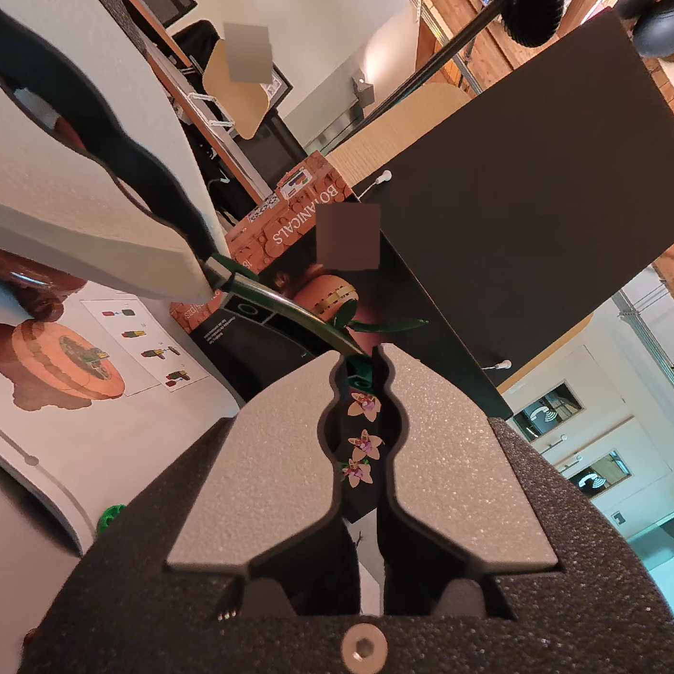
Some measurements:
Input: what depth is the spot at (395, 512) at
In centimetres, please.
Output: I'd say 6.7 centimetres.
Input: For the log: distance between the spot at (395, 512) and the spot at (237, 139)? In centimetres, please.
Output: The distance is about 304.5 centimetres.
Input: How far is it from the spot at (415, 198) over to the spot at (622, 353)? In centimetres, please.
Output: About 509.3 centimetres, straight-line.
Input: More than 3 centimetres between the camera and the spot at (593, 571)? True or false?
Output: True.
Input: How much farther from the viewer is the spot at (622, 353) than the spot at (591, 566)? In centimetres, please.
Output: Around 425.3 centimetres, I think.
Input: Guess how far the spot at (415, 198) is from the lens. In centimetres, please.
Output: Approximately 45.0 centimetres.
